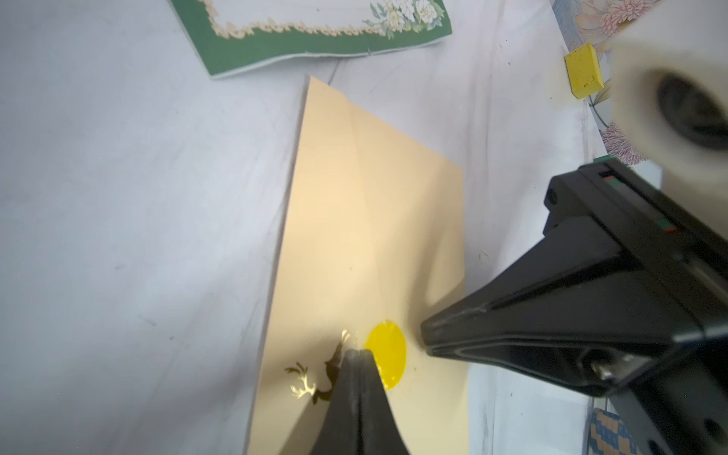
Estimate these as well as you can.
1. What would it take, sideways and vertically, for the arm to point at the cream envelope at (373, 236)?
Right by 0.6 cm and up by 3.2 cm
2. Work out how far the gripper fingertips are from the round yellow sticker.
1.7 cm
3. How far is the green-bordered flowered sheet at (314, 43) laterally from where the fingertips are?
Left by 2.0 cm
4. up or down, end-effector frame, gripper line to the green-bordered flowered sheet, how far
Up by 10.3 cm
5. How far does the cream envelope lie from the point of view of this shot?
11.3 cm
6. If we only count the gripper's forward direction, how far is the green-bordered flowered sheet from the fingertips?
7.0 cm
